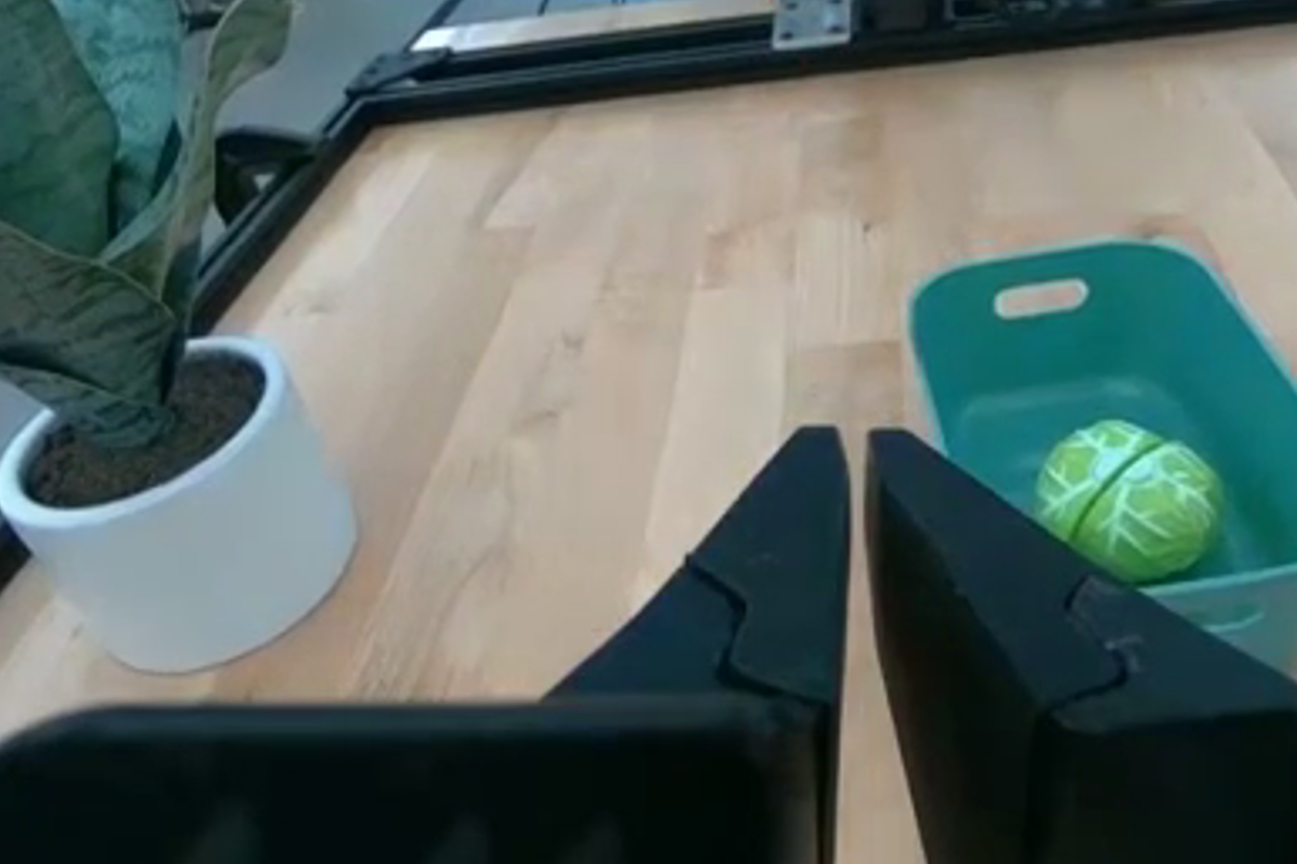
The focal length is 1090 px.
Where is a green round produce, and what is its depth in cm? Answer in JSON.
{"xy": [1130, 492], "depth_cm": 31.6}
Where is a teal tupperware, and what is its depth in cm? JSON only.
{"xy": [1144, 351], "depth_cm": 39.8}
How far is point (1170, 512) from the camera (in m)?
0.313
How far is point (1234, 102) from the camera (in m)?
0.588
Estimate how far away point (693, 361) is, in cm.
47.0
